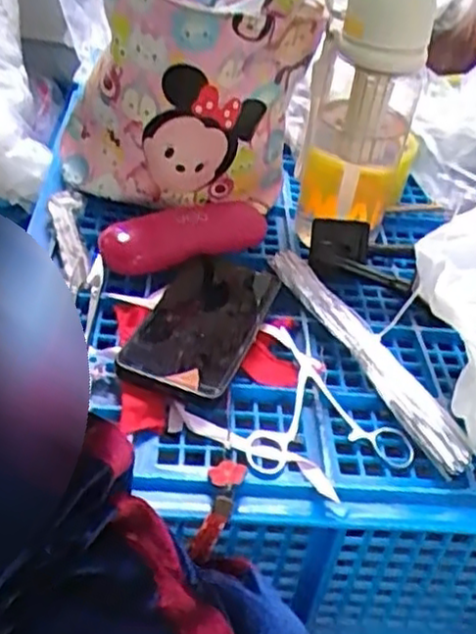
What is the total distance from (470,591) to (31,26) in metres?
0.97

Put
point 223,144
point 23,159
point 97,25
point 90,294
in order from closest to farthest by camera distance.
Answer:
point 90,294 < point 223,144 < point 97,25 < point 23,159

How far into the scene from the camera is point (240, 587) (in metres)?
0.39

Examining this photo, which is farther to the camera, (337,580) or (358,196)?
(358,196)

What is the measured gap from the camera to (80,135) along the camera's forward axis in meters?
0.67

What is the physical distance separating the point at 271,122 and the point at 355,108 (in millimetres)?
72

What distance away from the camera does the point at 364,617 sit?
1.725ft

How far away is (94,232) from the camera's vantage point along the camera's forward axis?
62.9 centimetres

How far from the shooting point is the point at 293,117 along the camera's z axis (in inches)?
30.51

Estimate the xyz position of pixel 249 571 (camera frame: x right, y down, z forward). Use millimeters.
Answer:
(6, 144, 404)

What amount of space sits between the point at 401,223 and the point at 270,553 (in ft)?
1.24

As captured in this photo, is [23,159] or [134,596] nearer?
[134,596]

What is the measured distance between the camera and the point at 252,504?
0.44m

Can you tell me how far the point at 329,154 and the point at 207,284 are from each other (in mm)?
163

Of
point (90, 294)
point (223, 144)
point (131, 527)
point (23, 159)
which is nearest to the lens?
point (131, 527)

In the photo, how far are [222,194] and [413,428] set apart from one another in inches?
10.77

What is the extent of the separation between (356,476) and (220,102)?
31.7 centimetres

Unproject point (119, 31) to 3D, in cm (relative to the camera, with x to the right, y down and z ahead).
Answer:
(-9.4, -22.5, 57.8)

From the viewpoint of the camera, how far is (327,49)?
2.043ft

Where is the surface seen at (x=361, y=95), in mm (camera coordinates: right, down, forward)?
(102, -182, 606)

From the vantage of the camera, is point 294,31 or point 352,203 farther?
point 352,203

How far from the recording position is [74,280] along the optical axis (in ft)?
1.89

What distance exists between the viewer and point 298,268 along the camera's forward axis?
61.7 cm
